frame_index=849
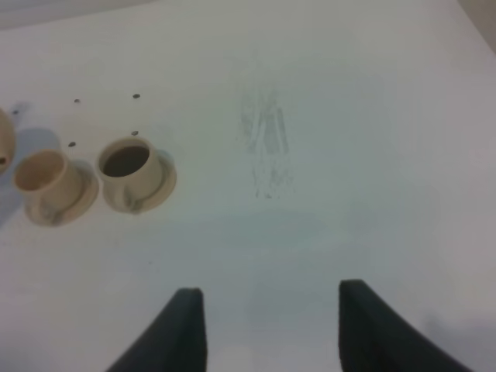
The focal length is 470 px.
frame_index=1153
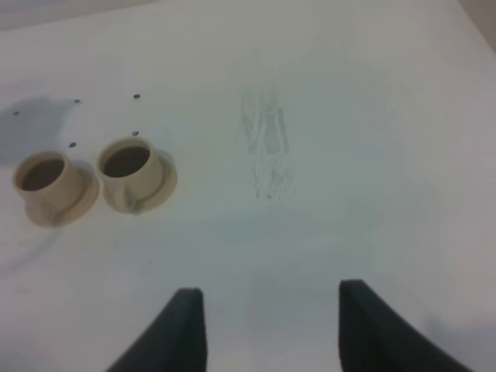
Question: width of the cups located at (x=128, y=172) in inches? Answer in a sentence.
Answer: I'd say 2.9 inches.

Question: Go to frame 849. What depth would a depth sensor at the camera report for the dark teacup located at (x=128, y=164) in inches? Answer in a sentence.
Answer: The dark teacup located at (x=128, y=164) sits about 18.4 inches away.

